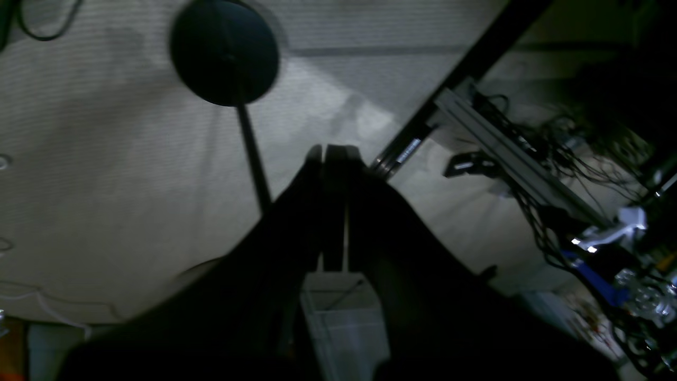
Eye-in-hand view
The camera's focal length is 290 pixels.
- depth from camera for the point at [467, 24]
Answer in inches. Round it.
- 10 in.
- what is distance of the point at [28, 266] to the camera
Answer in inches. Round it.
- 12 in.
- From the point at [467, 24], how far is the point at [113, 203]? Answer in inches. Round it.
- 15 in.
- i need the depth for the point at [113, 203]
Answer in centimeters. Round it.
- 29 cm.
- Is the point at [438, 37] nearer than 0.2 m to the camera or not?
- Nope.
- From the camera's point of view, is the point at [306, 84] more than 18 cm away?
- Yep.
